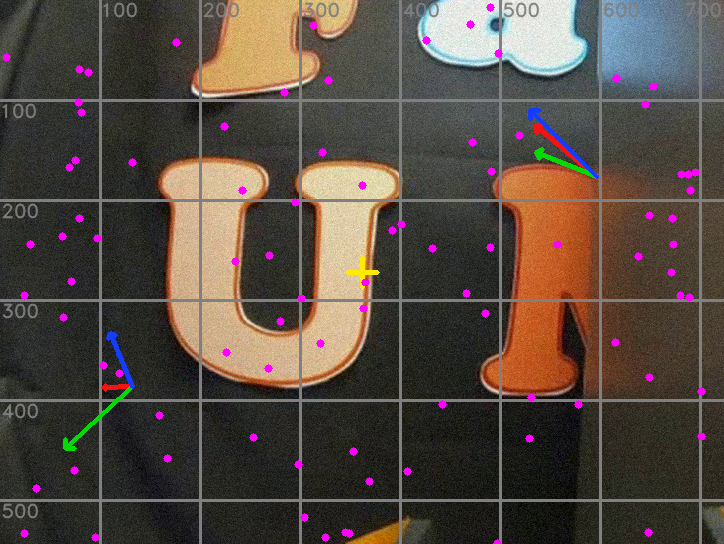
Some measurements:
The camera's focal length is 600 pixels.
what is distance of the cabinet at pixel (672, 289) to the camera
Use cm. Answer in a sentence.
The z-distance from the camera to the cabinet at pixel (672, 289) is 31.5 cm.
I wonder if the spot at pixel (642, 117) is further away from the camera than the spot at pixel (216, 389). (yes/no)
No.
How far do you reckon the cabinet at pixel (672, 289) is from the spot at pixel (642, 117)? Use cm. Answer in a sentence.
The spot at pixel (642, 117) lies at a distance from the cabinet at pixel (672, 289) of about 16.6 cm.
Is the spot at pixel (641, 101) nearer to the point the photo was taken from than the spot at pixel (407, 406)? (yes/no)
Yes.
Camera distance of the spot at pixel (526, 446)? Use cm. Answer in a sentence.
The distance between the lens and the spot at pixel (526, 446) is 65.0 cm.
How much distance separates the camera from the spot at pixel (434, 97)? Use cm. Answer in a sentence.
From where the picture was taken, the spot at pixel (434, 97) is about 70.9 cm away.
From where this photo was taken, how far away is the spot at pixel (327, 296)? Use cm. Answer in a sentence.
As far as I can tell, the spot at pixel (327, 296) is 70.9 cm from the camera.
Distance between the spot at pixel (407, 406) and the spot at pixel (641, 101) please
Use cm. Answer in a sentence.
The distance of the spot at pixel (407, 406) from the spot at pixel (641, 101) is about 47.1 cm.
